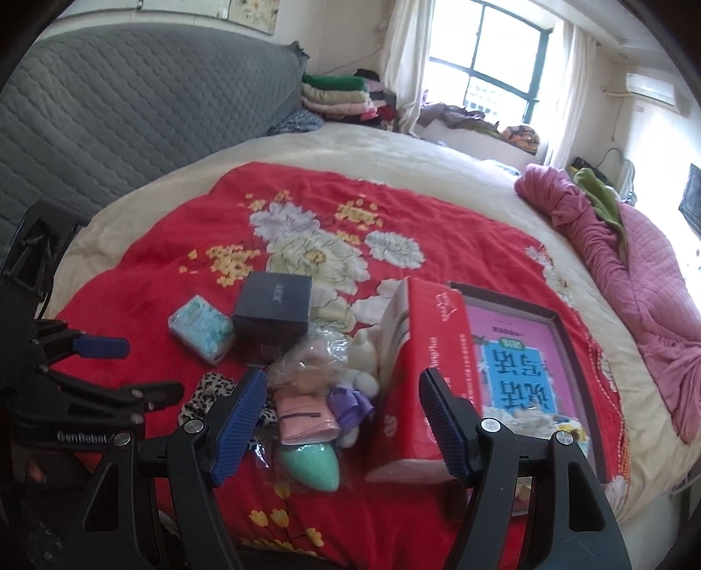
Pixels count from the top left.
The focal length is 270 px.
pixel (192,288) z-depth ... 31.9 centimetres
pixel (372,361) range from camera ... 23.0 centimetres
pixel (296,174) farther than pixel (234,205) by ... 11.8 centimetres
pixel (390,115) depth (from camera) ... 195.7 centimetres
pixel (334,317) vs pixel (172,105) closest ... Pixel (334,317)
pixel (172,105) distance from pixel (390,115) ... 197.3 centimetres
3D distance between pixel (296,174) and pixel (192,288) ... 42.4 centimetres
